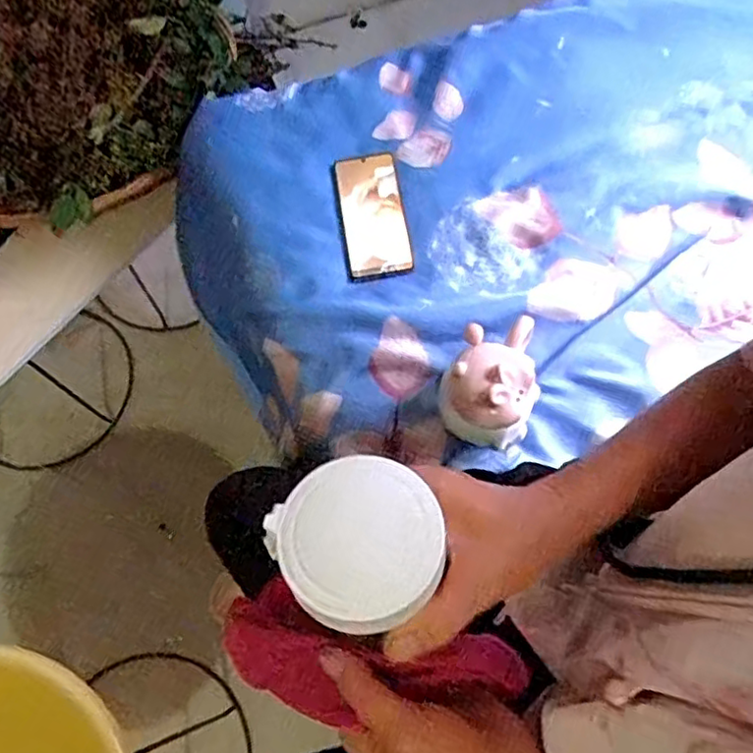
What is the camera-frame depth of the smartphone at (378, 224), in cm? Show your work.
Edge pixels: (362, 156), (383, 277)
True size across the view ≈ 14.3 cm
Apparent size = √((383 - 362)² + (277 - 156)²) = 123 px
Focal length ≈ 650 px
Depth = focal length · true size / apparent size = 650 · 14.3 / 123 = 75.6 cm
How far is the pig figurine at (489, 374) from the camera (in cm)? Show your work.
Edge pixels: (476, 324), (477, 446)
True size across the view ≈ 12.3 cm
Apparent size = √((477 - 476)² + (446 - 324)²) = 122 px
Depth = focal length · true size / apparent size = 650 · 12.3 / 122 = 65.5 cm
